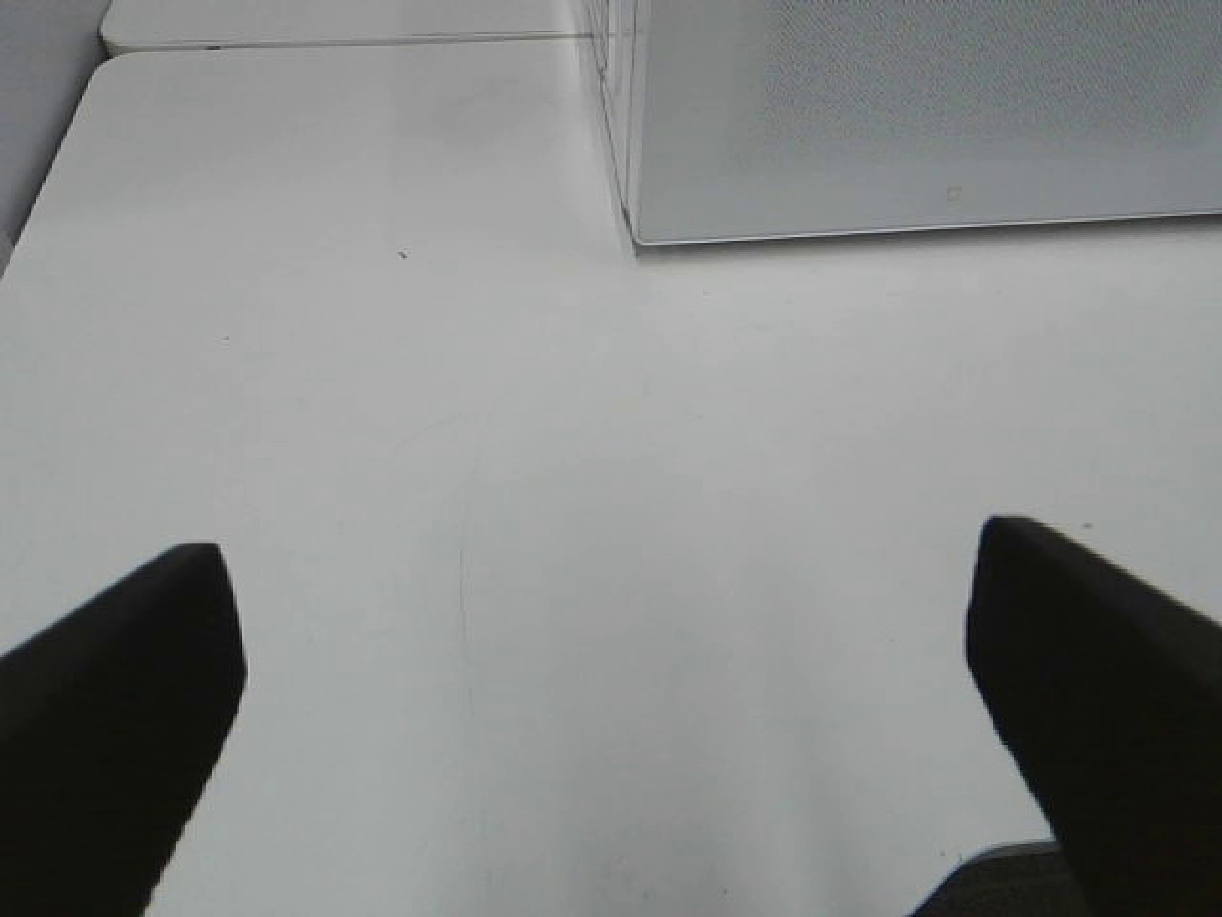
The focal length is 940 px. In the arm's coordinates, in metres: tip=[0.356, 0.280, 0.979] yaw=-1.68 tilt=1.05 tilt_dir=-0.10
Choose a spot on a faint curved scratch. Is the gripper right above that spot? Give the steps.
Faint curved scratch: at (463, 608)
Spot straight below the gripper: below the image
Gap right in the image ≈ -0.058 m
Gap up in the image ≈ 0.138 m
Image right, in the arm's axes = (cos(yaw), sin(yaw)) = (cos(-1.68), sin(-1.68)) = (-0.109, -0.994)
Image up, in the arm's axes = (-sin(yaw), cos(yaw)) = (0.994, -0.109)
Move = gap right * image right + gap up * image up = -0.058 * (-0.109, -0.994) + 0.138 * (0.994, -0.109) = (0.143, 0.043) m
Goal = tip + move = (0.356, 0.280) + (0.143, 0.043) = (0.499, 0.323) m
Distance to move = sqrt(0.143^2 + 0.043^2) = 0.149 m
Lined up (within 0.02 m)? 0.149 >= 0.02, so no
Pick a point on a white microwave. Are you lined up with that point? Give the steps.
White microwave: at (919, 115)
Spot straight below the gripper: below the image
Gap right in the image ≈ 0.160 m
Gap up in the image ≈ 0.369 m
Image right, in the arm's axes = (cos(yaw), sin(yaw)) = (cos(-1.68), sin(-1.68)) = (-0.109, -0.994)
Image up, in the arm's axes = (-sin(yaw), cos(yaw)) = (0.994, -0.109)
Move = gap right * image right + gap up * image up = 0.160 * (-0.109, -0.994) + 0.369 * (0.994, -0.109) = (0.349, -0.199) m
Goal = tip + move = (0.356, 0.280) + (0.349, -0.199) = (0.705, 0.081) m
Distance to move = sqrt(0.349^2 + (-0.199)^2) = 0.402 m
Lined up (within 0.02 m)? 0.402 >= 0.02, so no
